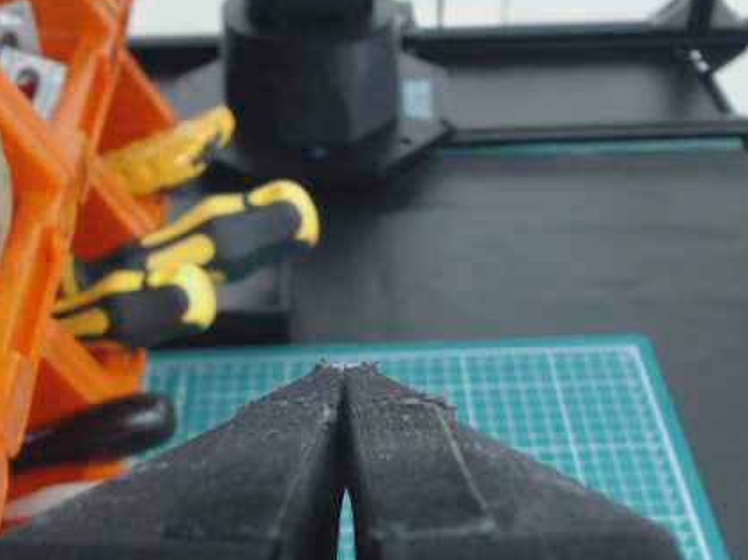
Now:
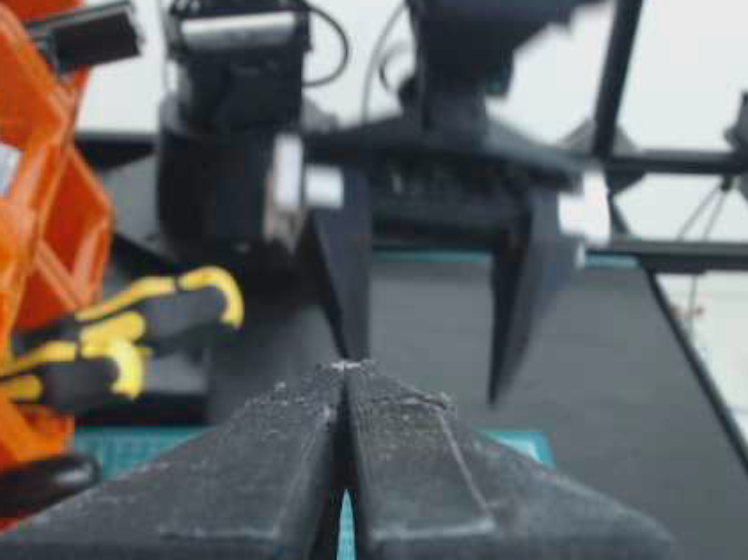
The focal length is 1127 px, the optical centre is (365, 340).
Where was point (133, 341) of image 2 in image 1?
[203, 265]
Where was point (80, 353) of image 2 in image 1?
[147, 282]
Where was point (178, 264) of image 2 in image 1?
[250, 176]
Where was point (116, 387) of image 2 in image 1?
[186, 317]
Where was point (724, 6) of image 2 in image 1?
out of view
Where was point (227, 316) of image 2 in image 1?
[302, 233]
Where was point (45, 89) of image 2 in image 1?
out of view
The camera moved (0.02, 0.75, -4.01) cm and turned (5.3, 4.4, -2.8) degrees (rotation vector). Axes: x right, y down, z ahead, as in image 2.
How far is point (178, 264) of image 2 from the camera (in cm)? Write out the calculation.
In image 1: (250, 176)
Lens distortion: small
Corrected for the turn = (250, 176) rotated by (-5.3, -4.4, 2.8) degrees = (169, 273)
Disparity in x = 169 − 178 = -9 px, too small to triangulate
Depth ≈ 73.0 cm
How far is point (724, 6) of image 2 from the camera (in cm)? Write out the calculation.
In image 1: out of view, so can't triangulate
Depth ≈ 180.7 cm
